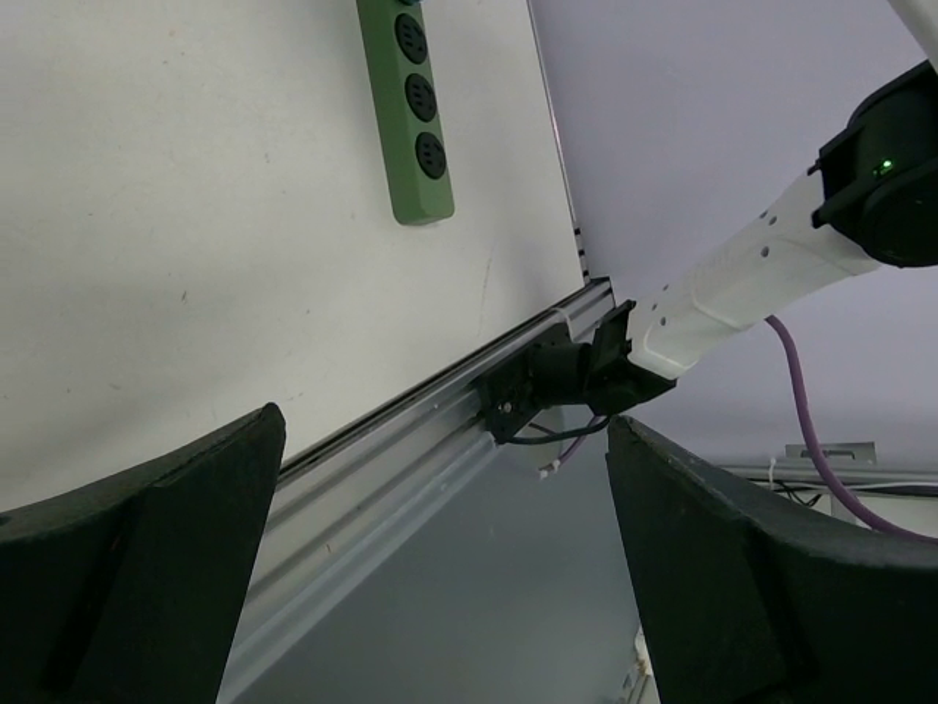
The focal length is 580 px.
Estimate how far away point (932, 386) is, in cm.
67.7
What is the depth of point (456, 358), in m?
0.509
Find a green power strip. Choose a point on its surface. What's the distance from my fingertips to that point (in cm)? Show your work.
Where the fingertips would meet: at (444, 424), depth ≈ 14.9 cm
Green power strip: at (392, 22), depth ≈ 42.5 cm
Forward = object depth - fingertip depth = 42.5 - 14.9 = 27.6 cm
Right of the fingertips ≈ -5.0 cm
Down from the fingertips ≈ -26.6 cm
Total distance = √(forward² + right² + down²) = √(27.6² + (-5.0)² + (-26.6)²) = 38.7 cm
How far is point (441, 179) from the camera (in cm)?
45.9
